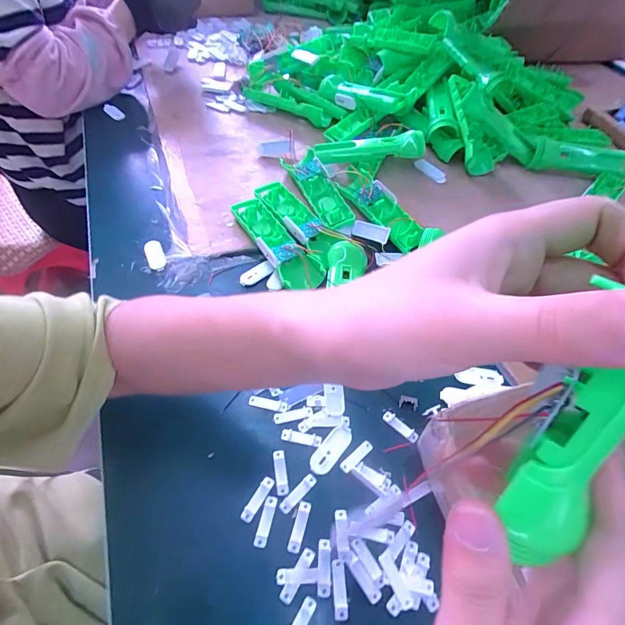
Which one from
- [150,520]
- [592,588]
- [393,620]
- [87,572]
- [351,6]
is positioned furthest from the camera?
[351,6]

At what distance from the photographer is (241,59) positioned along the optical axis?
2.671 feet

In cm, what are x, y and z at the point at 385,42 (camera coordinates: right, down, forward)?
(14.1, -51.7, 73.8)

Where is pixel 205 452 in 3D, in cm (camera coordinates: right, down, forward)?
(-9.6, 12.6, 34.2)

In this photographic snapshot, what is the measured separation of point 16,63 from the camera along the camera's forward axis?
548 mm

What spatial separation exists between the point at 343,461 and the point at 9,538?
0.322m

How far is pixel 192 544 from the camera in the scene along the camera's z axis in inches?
11.89

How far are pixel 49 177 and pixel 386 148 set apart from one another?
612mm

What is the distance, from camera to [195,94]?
0.724 meters

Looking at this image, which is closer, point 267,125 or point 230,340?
point 230,340

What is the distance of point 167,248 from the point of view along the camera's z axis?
1.608 ft

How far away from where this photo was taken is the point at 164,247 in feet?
1.613

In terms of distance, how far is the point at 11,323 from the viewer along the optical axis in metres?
0.241

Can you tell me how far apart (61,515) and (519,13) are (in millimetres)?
1127

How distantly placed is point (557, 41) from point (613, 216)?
1.148m

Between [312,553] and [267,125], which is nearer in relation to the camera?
[312,553]

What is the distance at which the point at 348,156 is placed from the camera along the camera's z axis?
581 millimetres

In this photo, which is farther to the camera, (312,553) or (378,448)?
(378,448)

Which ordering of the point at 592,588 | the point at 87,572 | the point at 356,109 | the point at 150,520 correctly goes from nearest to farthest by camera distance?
the point at 592,588 < the point at 150,520 < the point at 87,572 < the point at 356,109

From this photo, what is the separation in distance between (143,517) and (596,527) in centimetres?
31.2

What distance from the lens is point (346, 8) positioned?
3.471ft

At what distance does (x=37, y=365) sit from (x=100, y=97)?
25.06 inches

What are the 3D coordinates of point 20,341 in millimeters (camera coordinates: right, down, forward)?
(-178, 18, 236)
